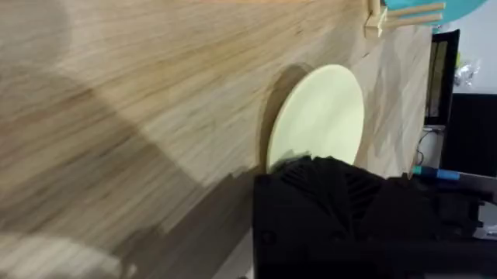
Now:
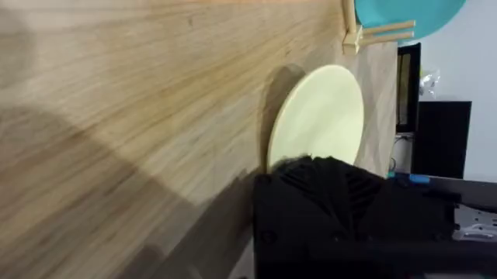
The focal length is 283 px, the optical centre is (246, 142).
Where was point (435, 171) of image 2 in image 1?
[466, 167]
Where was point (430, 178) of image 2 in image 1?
[460, 175]
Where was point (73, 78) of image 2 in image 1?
[69, 44]
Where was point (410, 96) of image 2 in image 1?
[443, 87]
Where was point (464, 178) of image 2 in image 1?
out of view
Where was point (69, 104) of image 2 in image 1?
[65, 68]
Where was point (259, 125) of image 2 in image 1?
[264, 103]
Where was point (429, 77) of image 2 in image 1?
[467, 67]
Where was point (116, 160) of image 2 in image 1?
[112, 125]
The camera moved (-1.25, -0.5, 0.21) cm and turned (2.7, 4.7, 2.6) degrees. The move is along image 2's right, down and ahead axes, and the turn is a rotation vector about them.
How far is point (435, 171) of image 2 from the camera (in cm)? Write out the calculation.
Match in image 1: (466, 167)
Lens distortion: small
With the camera's turn undone = (466, 167) rotated by (-2.7, -4.7, -2.6) degrees = (433, 170)
Shift in x = 433 - 435 = -2 px, too small to triangulate
Estimated depth: about 220.7 cm
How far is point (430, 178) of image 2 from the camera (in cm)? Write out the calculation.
Match in image 1: (460, 175)
Lens distortion: small
With the camera's turn undone = (460, 175) rotated by (-2.7, -4.7, -2.6) degrees = (428, 178)
Shift in x = 428 - 430 = -2 px, too small to triangulate
Estimated depth: about 224.5 cm
